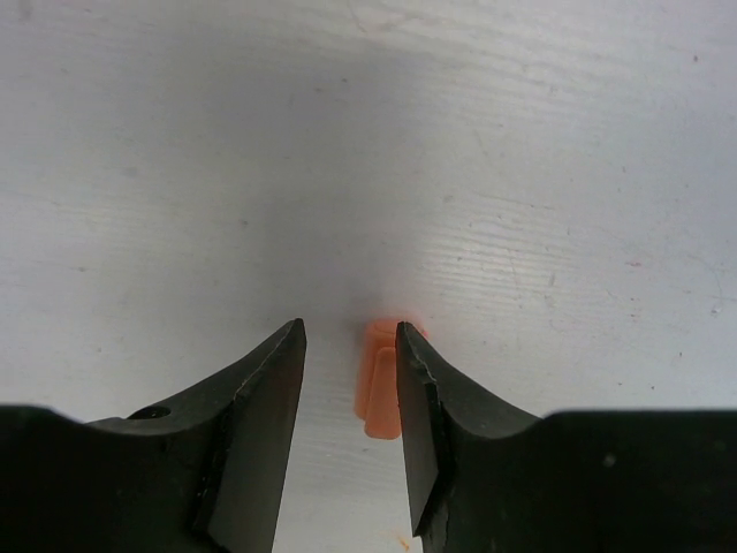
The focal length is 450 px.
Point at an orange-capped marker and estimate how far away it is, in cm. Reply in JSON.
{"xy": [377, 403], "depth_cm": 17.2}
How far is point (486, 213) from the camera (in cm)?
15.8
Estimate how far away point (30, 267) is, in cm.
16.7
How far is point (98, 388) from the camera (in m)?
0.187
